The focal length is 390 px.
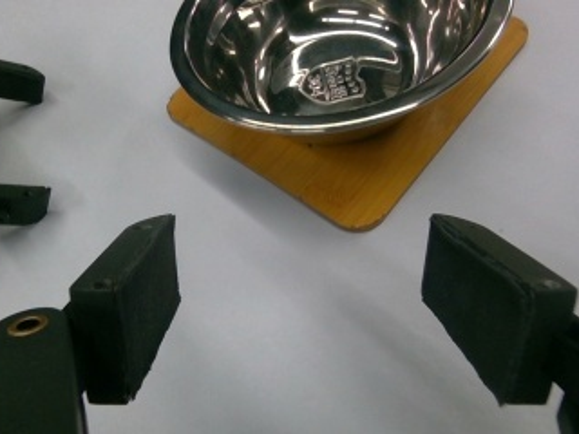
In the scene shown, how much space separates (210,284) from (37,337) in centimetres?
10.9

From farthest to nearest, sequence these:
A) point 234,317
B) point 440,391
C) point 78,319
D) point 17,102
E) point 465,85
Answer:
point 17,102 > point 465,85 > point 234,317 > point 440,391 > point 78,319

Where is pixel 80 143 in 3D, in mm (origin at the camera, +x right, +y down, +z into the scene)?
(-125, -44, 227)

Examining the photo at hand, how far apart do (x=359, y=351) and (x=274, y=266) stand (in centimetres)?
4.8

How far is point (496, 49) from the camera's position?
0.194 meters

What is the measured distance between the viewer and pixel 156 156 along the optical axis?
209mm

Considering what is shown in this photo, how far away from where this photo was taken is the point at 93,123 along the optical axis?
9.14 inches

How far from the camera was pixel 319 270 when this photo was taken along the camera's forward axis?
16.3 centimetres

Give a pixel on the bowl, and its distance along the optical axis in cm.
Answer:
[339,58], 20.6 cm

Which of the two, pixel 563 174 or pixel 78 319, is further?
pixel 563 174

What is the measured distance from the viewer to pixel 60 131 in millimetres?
236

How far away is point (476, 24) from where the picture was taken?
150 millimetres

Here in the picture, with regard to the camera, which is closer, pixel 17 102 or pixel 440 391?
pixel 440 391

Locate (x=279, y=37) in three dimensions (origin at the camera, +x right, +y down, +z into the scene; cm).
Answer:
(-0.6, -9.6, 20.9)

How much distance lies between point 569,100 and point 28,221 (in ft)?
0.866

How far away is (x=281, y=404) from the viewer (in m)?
0.143

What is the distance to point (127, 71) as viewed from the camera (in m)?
0.248

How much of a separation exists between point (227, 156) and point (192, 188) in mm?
24
